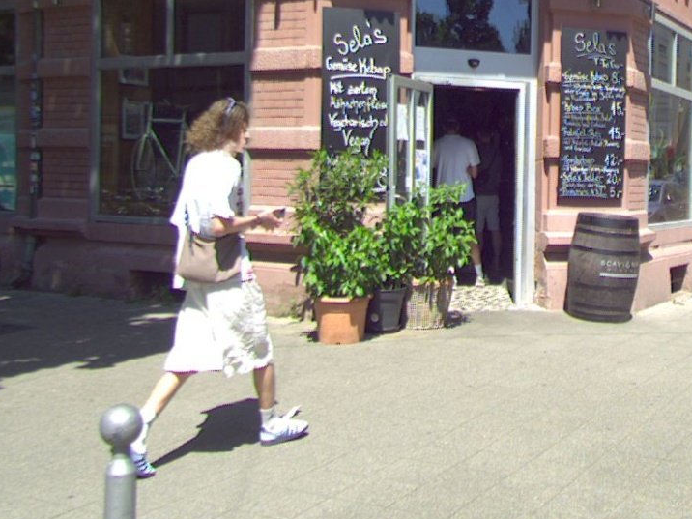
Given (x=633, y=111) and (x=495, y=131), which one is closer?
(x=495, y=131)

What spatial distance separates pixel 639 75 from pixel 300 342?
4.78 meters

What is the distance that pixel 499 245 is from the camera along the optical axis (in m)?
9.29

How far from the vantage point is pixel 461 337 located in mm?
7667

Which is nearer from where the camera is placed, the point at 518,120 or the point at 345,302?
the point at 345,302

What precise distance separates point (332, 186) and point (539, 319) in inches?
88.2

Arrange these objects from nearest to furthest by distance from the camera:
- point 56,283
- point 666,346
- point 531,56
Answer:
point 666,346 < point 531,56 < point 56,283

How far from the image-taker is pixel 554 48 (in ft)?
28.9

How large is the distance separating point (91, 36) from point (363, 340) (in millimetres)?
4796

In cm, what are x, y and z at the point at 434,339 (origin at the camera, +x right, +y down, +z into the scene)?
(71, 61, 755)

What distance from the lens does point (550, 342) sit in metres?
7.56

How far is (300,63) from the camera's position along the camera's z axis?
849 cm

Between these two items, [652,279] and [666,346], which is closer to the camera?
[666,346]

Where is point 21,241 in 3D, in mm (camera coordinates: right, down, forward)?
(-3194, -198, 10582)

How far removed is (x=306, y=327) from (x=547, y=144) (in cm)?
302

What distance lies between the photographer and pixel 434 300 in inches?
378

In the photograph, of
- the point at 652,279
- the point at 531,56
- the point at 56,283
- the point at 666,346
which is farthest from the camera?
the point at 652,279

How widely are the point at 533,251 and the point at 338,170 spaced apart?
7.62 ft

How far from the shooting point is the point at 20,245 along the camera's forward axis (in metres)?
10.7

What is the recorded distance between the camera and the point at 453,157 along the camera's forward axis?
1007 centimetres

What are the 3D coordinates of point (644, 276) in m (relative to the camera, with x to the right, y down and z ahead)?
(3.15, 0.19, 9.83)

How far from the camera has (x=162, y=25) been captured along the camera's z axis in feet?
39.5

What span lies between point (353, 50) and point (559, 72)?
1968mm
